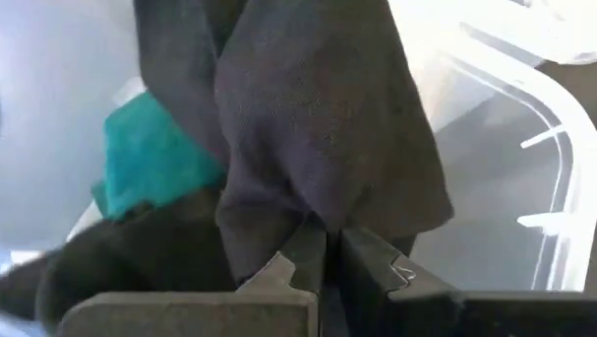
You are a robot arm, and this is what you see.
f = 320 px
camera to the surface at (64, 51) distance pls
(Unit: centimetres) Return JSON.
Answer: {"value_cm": 27}
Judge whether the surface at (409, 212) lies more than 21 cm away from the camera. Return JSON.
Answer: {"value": false}
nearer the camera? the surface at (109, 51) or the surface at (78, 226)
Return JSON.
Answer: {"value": "surface at (78, 226)"}
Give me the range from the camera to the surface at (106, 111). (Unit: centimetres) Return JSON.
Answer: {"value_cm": 26}
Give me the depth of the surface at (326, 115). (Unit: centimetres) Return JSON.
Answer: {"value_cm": 10}
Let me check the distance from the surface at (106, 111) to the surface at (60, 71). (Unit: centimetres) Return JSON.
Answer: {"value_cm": 6}
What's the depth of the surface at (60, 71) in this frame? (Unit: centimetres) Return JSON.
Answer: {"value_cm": 26}
